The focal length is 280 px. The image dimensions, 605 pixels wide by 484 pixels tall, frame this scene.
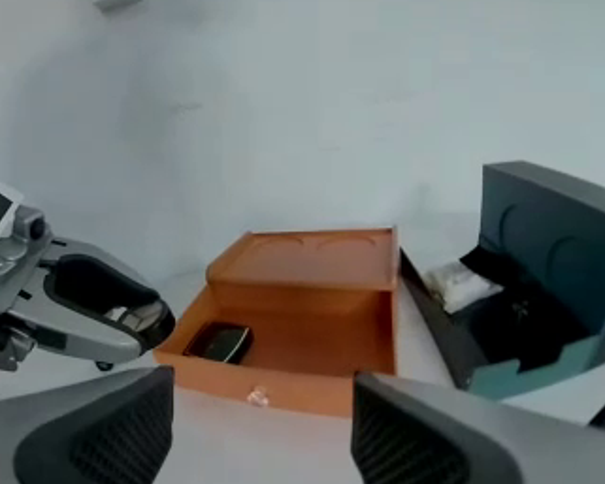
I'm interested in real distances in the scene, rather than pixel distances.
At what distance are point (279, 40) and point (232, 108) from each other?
158mm

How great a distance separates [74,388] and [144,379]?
0.022 m

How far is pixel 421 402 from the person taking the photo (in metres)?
0.070

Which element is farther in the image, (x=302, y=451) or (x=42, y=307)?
(x=302, y=451)

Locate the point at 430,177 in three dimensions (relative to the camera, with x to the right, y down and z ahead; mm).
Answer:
(305, -149, 653)

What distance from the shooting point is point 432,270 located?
14.73 inches

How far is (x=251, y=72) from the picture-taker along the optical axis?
0.473 metres

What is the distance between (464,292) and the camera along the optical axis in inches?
13.02

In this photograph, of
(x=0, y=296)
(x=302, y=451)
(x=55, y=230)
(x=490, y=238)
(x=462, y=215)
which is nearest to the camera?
(x=0, y=296)

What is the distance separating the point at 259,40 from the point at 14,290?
53.2cm

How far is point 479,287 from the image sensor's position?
0.335 m

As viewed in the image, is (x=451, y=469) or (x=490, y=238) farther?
(x=490, y=238)

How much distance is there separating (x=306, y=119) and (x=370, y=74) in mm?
168

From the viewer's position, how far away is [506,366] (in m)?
0.203

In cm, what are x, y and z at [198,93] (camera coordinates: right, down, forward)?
(-18.2, -27.2, 45.8)

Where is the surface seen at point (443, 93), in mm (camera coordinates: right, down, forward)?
(331, -336, 591)

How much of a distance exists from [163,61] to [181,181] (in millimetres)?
227

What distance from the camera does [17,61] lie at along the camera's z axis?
323 millimetres

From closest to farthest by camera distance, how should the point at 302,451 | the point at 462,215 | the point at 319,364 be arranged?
the point at 302,451, the point at 319,364, the point at 462,215

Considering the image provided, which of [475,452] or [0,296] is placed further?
[0,296]

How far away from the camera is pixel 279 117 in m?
0.516

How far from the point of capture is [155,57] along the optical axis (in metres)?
0.413

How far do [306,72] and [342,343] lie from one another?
0.476 m
